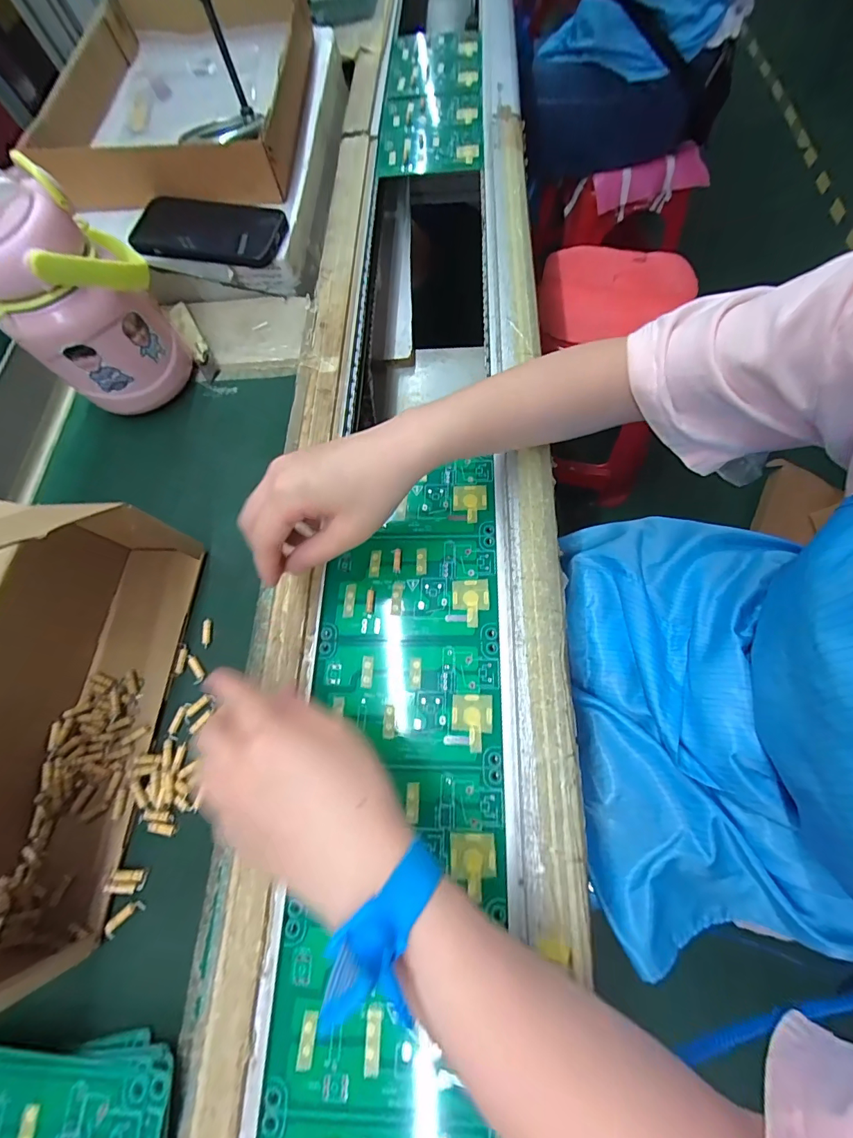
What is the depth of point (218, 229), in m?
0.431
